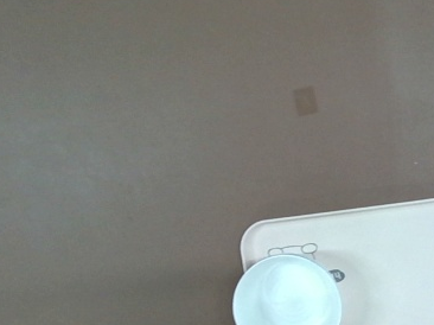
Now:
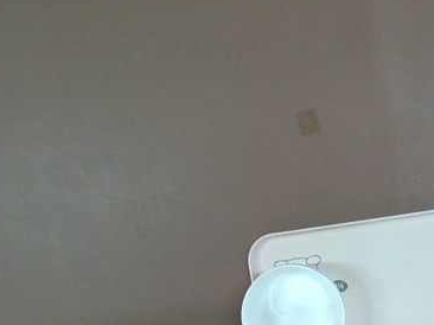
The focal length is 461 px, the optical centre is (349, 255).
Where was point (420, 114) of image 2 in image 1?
[425, 95]
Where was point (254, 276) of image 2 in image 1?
[247, 265]
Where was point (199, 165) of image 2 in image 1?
[189, 145]
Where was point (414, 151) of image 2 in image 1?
[418, 134]
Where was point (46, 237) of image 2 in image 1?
[27, 220]
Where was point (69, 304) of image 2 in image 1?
[53, 289]
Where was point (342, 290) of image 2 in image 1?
[338, 279]
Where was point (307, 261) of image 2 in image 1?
[303, 249]
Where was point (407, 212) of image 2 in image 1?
[409, 200]
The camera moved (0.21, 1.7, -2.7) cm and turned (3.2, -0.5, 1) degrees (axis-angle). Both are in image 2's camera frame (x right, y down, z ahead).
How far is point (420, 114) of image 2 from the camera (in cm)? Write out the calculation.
Same point in image 1: (425, 95)
Lens distortion: small
Corrected for the turn = (425, 95) rotated by (-3.2, 0.5, -1) degrees = (425, 122)
Parallax in y = 122 − 114 = 8 px, too small to triangulate
Depth by eye ≈ 55.8 cm
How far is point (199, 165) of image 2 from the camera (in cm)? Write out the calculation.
Same point in image 1: (189, 145)
Lens distortion: small
Corrected for the turn = (189, 145) rotated by (-3.2, 0.5, -1) degrees = (194, 175)
Parallax in y = 175 − 165 = 10 px
Pixels from centre = 175 − 255 = -80 px
Depth = (focal length × move down − pixels from centre × move ahead) ÷ parallax = (461 × 1.7 − (-80) × (-2.7)) ÷ 10 = (783.7 − 216) ÷ 10 = 567.7 ÷ 10 = 56.8 cm
